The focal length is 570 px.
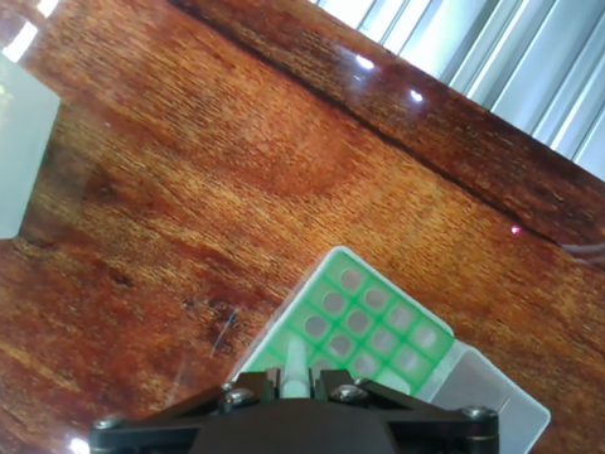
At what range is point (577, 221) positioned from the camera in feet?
1.539

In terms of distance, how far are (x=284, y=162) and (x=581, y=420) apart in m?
0.319

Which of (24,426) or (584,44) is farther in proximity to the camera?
(584,44)

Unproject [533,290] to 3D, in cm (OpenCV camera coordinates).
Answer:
(18.8, 5.2, 46.6)

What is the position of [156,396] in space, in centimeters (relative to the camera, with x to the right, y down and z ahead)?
(-11.5, 13.4, 45.3)

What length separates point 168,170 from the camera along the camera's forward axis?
45.9cm

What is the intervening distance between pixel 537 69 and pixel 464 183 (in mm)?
114

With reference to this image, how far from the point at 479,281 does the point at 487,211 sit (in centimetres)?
5.8

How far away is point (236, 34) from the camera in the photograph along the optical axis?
0.465 metres

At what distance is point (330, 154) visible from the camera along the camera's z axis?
46.4 cm

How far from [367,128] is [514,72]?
0.133m

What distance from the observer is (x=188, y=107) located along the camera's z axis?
46.1cm

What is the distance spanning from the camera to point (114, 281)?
0.455 m

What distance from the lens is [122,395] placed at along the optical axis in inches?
17.79

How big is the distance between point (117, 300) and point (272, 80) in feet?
0.711

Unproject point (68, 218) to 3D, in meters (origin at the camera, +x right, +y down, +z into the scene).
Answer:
(-0.186, -0.007, 0.455)

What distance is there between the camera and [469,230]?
0.466 meters

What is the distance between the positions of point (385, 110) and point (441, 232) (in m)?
0.110

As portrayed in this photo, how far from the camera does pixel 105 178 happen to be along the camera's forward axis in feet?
1.500

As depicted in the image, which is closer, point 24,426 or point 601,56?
point 24,426
